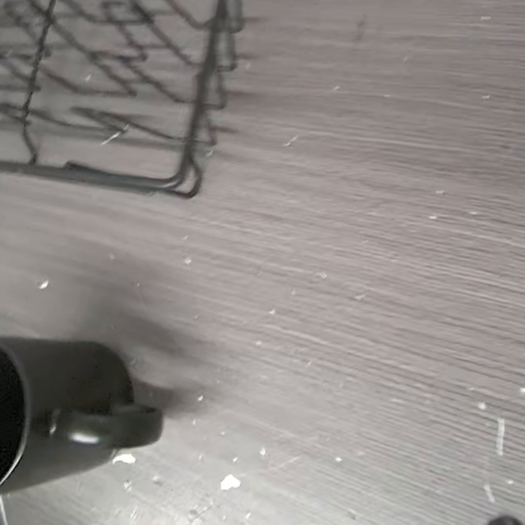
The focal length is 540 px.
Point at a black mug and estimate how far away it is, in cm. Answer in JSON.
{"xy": [10, 416], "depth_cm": 34.8}
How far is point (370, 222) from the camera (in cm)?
32.4
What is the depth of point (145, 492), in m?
0.34
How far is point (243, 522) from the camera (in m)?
0.32
